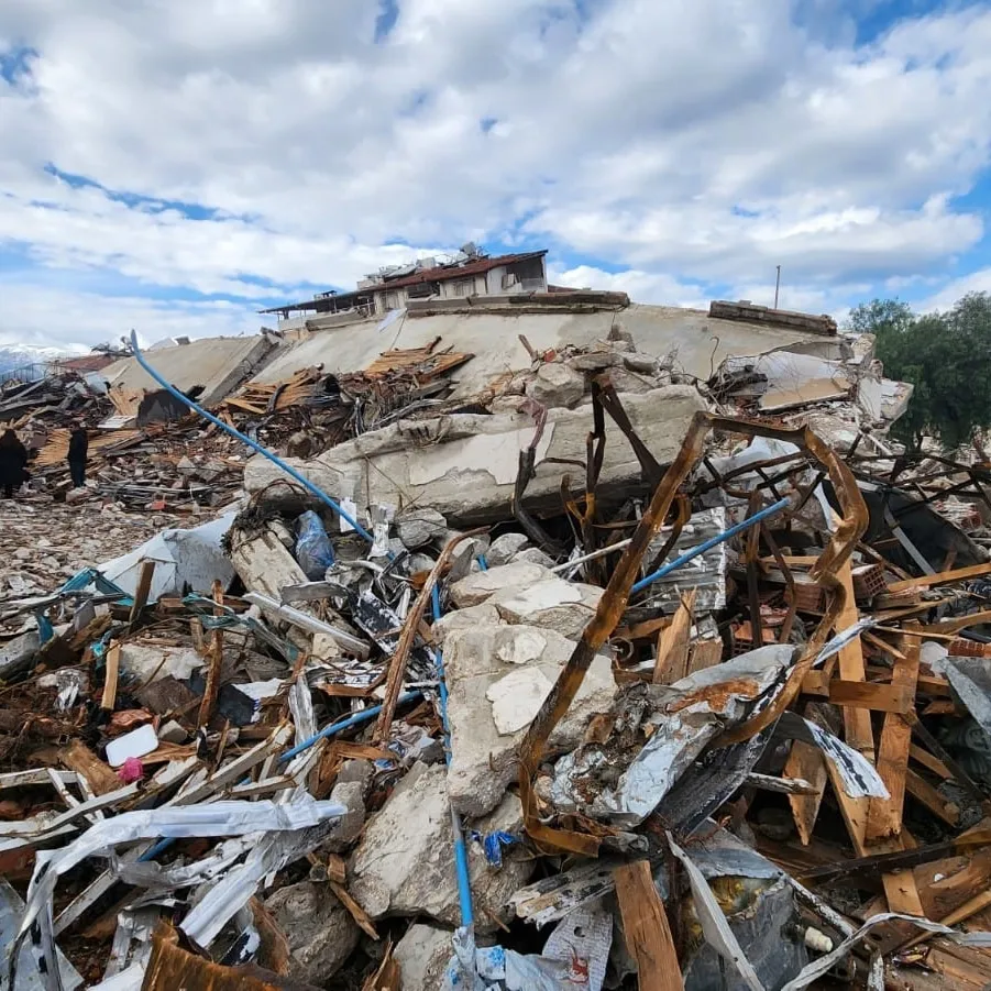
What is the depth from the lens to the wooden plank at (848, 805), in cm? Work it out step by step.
Opposite edges: (829, 759), (862, 856)
Actual span across the line of sight ≈ 39.2 cm
Span in pixels = √((862 - 829)² + (856 - 759)²) = 102 px
Focal length ≈ 630 px
Distance from the camera = focal length · actual span / span in pixels = 630 · 39.2 / 102 = 242.1 cm
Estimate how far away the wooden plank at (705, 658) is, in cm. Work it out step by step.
Opposite edges: (689, 656), (722, 656)
Actual span across the line of sight ≈ 14.6 cm
Span in pixels = 722 - 689 = 33 px
Distance from the camera = focal length · actual span / span in pixels = 630 · 14.6 / 33 = 278.7 cm
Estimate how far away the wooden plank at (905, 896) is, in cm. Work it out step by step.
Opposite edges: (907, 870), (917, 916)
Actual span across the line of sight ≈ 16.9 cm
Span in pixels = √((917 - 907)² + (916 - 870)²) = 47 px
Distance from the camera = focal length · actual span / span in pixels = 630 · 16.9 / 47 = 226.5 cm
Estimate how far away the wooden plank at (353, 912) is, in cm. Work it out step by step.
Opposite edges: (332, 881), (376, 940)
Actual span across the line of sight ≈ 24.1 cm
Span in pixels = √((376 - 332)² + (940 - 881)²) = 74 px
Distance from the camera = focal length · actual span / span in pixels = 630 · 24.1 / 74 = 205.2 cm
